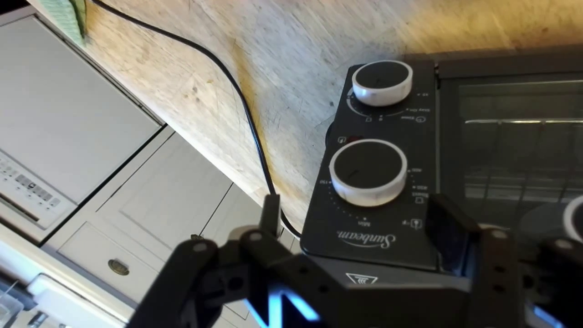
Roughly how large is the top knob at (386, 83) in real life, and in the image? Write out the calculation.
Actual size ≈ 4.0 cm
Edges: (352, 83), (411, 83)
Apparent size = 411 − 352 = 59 px
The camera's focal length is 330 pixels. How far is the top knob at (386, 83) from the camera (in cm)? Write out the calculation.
Depth = focal length × actual size ÷ apparent size = 330 × 4.0 ÷ 59 = 22.4 cm
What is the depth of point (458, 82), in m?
0.24
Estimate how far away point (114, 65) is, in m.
0.41
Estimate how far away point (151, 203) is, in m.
1.32
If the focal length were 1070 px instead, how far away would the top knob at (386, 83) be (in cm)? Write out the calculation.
Depth = focal length × actual size ÷ apparent size = 1070 × 4.0 ÷ 59 = 72.5 cm
